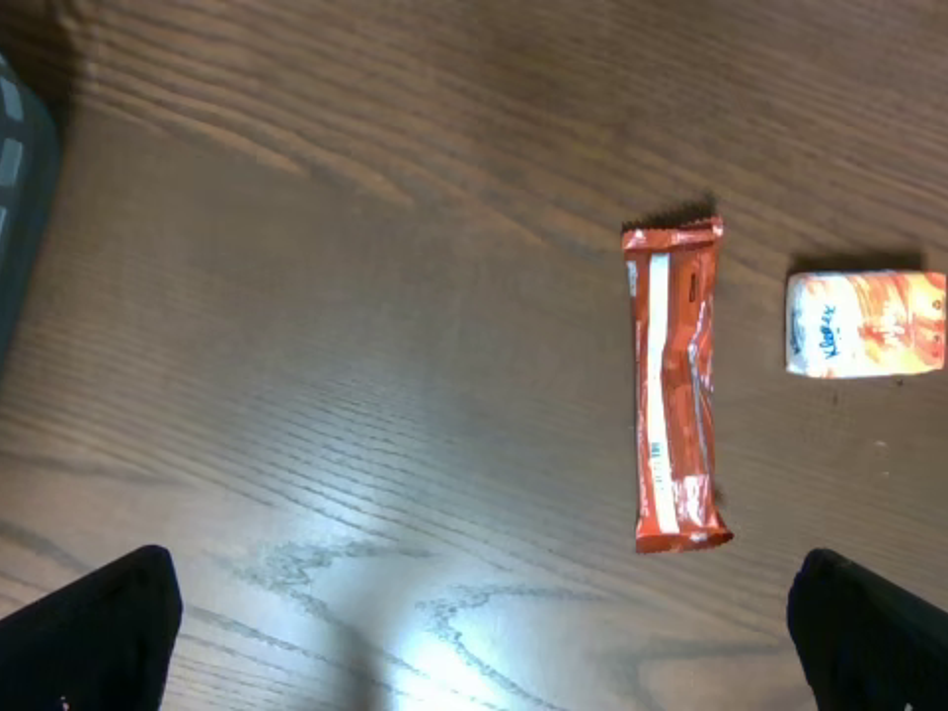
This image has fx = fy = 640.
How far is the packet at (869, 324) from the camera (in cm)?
32.0
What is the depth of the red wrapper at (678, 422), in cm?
35.6
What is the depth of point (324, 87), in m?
0.342
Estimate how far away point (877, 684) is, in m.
0.077
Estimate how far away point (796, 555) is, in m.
0.370
